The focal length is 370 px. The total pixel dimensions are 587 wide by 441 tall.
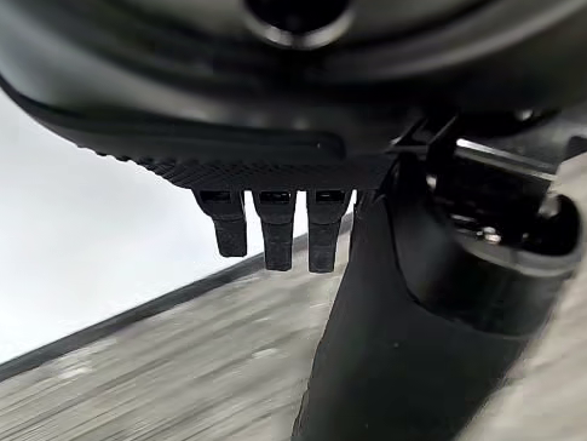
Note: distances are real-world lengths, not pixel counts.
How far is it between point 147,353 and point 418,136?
0.552 meters

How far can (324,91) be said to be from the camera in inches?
2.12

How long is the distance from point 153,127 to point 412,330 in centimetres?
5.4

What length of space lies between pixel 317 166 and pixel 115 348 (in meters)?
0.553

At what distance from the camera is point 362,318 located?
71 millimetres

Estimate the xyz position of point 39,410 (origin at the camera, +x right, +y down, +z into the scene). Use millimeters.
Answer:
(-356, 266, 503)

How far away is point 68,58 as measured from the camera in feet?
0.159

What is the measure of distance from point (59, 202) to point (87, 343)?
0.220m

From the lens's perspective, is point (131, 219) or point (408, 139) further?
point (131, 219)

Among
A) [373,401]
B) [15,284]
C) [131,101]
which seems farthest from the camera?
[15,284]

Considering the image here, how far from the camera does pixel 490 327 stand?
59 millimetres

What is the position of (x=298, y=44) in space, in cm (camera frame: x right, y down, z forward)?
(0.1, -2.2, 4.8)

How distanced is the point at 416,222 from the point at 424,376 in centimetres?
3.1

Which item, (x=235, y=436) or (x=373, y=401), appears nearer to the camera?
(x=373, y=401)

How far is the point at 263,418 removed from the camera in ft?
1.631

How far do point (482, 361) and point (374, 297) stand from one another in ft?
0.072

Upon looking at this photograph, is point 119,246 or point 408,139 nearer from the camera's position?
point 408,139

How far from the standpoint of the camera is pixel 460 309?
59 millimetres

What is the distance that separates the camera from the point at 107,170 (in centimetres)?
42.2

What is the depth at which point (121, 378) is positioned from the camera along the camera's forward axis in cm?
51.3

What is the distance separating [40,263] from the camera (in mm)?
458

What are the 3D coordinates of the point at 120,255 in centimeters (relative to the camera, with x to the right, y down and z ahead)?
(-22.6, 4.7, 48.7)

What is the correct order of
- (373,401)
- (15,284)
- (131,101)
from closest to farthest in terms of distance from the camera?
(131,101), (373,401), (15,284)
